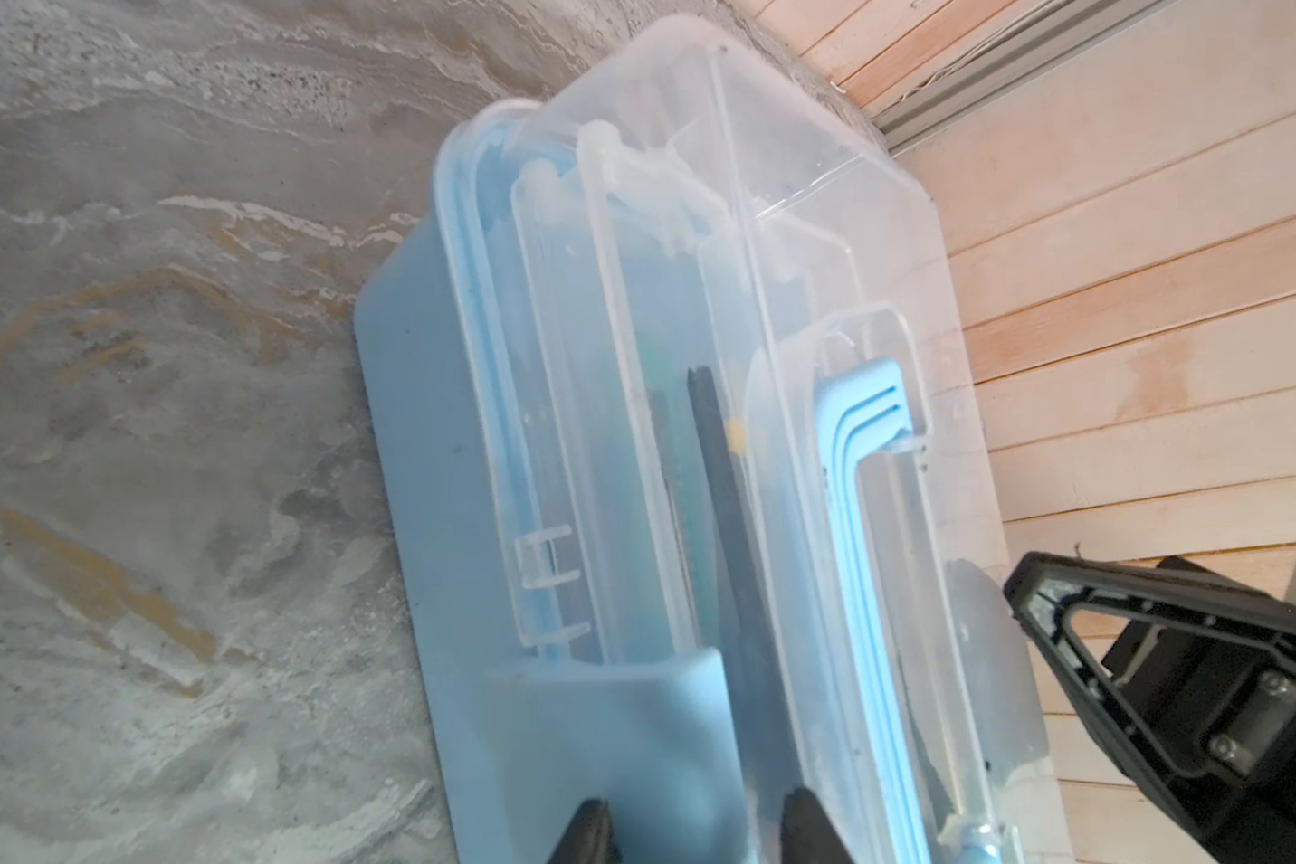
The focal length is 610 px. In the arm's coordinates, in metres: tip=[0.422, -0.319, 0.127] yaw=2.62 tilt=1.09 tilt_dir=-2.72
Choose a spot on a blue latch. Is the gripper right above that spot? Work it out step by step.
Blue latch: at (626, 767)
Where the gripper would land: (691, 832)
Gap right in the picture ~ -0.008 m
Gap up in the picture ~ 0.008 m
Picture right, in the arm's axes = (cos(yaw), sin(yaw)) = (cos(2.62), sin(2.62)) = (-0.867, 0.498)
Picture up, in the arm's axes = (-sin(yaw), cos(yaw)) = (-0.498, -0.867)
Move = gap right * picture right + gap up * picture up = -0.008 * (-0.867, 0.498) + 0.008 * (-0.498, -0.867) = (0.003, -0.011) m
Target = tip + move = (0.422, -0.319) + (0.003, -0.011) = (0.425, -0.330) m
Distance to move = sqrt(0.003**2 + (-0.011)**2) = 0.011 m
Lined up (within 0.02 m)? 0.011 < 0.02, so yes
